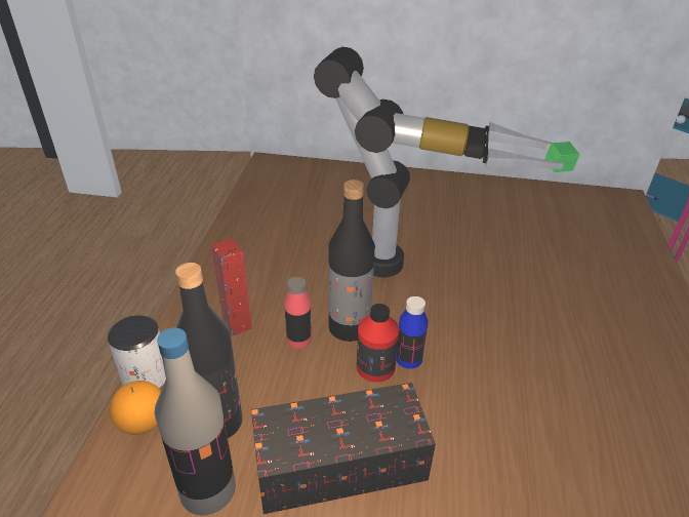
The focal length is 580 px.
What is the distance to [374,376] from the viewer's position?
95.9cm

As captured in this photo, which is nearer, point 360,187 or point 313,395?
point 360,187

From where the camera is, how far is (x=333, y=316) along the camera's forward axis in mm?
1018

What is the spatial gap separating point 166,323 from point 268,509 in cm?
42.0

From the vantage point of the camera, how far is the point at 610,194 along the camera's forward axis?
1.445 m

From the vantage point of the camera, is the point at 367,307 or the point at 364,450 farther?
the point at 367,307

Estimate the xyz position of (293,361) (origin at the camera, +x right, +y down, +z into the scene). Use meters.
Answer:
(-0.087, 0.176, 1.000)

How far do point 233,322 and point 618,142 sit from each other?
101.9 cm

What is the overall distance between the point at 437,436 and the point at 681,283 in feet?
2.173

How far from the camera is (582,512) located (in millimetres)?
793

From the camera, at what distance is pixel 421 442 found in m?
0.773

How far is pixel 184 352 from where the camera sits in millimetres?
631

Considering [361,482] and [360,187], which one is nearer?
[361,482]

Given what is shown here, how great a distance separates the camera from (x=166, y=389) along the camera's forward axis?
663 millimetres

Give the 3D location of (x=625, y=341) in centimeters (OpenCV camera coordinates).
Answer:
(51.5, 15.1, 104.9)

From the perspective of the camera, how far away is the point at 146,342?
884mm

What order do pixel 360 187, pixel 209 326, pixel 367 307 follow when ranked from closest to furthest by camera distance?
pixel 209 326, pixel 360 187, pixel 367 307

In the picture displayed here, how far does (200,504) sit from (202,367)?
0.584 feet

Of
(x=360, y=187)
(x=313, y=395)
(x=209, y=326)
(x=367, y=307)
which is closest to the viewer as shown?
(x=209, y=326)

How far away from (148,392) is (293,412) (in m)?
0.223

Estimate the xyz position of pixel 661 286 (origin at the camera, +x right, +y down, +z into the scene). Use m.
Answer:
(0.649, 0.058, 1.169)

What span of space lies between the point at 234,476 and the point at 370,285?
36.5 cm

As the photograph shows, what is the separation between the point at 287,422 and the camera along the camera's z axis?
797 mm
